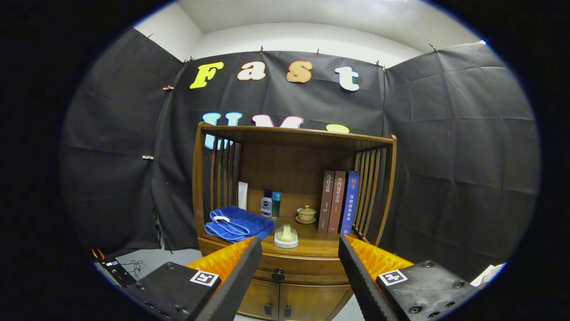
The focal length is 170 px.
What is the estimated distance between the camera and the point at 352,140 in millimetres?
432

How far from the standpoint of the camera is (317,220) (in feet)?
2.210

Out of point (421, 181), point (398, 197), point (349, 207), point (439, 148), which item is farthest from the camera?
point (398, 197)

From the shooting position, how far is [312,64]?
47.47 inches

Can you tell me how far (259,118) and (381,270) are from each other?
3.778ft

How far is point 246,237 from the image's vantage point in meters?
0.430

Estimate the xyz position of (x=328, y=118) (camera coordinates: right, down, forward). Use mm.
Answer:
(298, -339, 1115)

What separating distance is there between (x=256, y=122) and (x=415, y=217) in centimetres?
124.2

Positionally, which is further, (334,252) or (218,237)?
(218,237)

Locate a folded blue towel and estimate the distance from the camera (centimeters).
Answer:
(238, 223), 46.9 centimeters

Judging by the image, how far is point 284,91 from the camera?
45.53 inches

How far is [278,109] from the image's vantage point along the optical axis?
113.4cm

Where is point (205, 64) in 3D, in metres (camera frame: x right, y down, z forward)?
(-0.818, -1.092, 1.235)

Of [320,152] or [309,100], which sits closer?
[320,152]

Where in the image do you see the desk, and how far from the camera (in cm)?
(318, 245), 44.3 cm

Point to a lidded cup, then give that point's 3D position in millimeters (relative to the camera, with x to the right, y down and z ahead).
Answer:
(306,213), at (84, 242, 628)

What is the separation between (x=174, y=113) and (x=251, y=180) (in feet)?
3.529

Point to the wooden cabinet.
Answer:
[292, 285]

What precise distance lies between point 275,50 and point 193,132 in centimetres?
114.1

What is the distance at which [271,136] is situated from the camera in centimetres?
51.9

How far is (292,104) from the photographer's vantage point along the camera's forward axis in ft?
3.736

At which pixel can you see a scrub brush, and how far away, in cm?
[286, 237], 43.6 cm
